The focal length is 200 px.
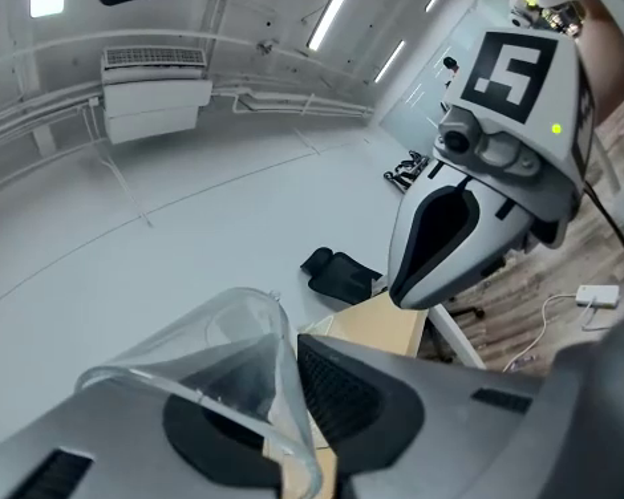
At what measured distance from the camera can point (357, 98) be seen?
4.653 m

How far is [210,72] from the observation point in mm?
1641

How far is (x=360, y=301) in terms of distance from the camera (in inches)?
59.33

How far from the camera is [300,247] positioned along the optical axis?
1888 millimetres

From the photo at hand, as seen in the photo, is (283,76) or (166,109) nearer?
(166,109)

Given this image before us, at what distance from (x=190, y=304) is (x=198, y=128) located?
6.981 feet

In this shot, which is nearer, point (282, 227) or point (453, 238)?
point (453, 238)

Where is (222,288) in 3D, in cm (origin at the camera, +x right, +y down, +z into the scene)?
(-63.6, 29.0, 133.5)

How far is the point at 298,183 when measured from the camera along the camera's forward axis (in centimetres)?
233.2

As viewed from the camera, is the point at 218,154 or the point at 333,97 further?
the point at 333,97

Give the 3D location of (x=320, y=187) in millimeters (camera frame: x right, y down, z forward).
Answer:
(122, -797, 2526)

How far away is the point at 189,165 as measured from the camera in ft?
5.434

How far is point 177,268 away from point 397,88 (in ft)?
21.702

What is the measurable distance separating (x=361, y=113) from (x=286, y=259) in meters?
4.933

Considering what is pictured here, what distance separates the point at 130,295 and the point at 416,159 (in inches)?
234.80

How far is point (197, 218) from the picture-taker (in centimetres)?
146.5

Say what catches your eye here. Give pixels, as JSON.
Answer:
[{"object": "cup", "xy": [230, 355]}]

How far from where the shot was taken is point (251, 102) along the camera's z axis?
6.454 feet
